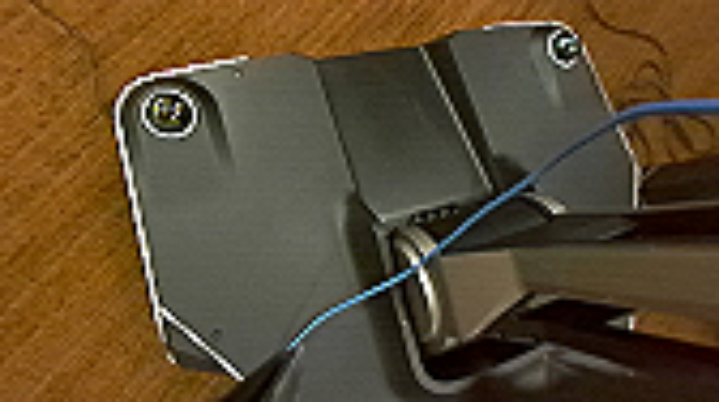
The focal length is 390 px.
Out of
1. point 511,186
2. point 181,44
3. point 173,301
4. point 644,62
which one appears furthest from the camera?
point 644,62

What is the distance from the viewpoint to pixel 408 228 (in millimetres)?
389

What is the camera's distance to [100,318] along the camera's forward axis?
61.0 cm

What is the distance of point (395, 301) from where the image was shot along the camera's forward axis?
393mm

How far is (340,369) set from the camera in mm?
390

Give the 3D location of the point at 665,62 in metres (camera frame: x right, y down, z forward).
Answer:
(0.813, -0.370, 1.026)

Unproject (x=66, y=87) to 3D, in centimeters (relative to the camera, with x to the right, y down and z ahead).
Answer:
(-47.2, -18.4, 62.5)

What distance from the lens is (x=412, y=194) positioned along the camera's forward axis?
481 mm

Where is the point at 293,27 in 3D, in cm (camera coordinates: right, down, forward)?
(-12.6, -33.4, 74.5)

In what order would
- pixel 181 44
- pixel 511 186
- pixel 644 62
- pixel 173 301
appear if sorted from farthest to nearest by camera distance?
pixel 644 62
pixel 181 44
pixel 511 186
pixel 173 301

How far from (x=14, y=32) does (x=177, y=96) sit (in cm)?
44.5

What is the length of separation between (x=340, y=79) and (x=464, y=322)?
0.332 metres

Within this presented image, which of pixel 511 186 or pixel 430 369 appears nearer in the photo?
pixel 430 369

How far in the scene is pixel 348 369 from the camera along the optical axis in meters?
0.391

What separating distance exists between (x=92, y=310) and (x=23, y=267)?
0.117 m

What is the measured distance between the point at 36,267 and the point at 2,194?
0.122 metres

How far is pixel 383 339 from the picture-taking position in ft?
1.312

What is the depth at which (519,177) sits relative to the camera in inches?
20.33

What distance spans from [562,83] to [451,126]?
0.185m

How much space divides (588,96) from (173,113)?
561 millimetres

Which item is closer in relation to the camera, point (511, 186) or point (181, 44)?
point (511, 186)

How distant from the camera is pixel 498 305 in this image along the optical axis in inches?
12.33

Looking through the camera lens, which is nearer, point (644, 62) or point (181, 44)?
point (181, 44)
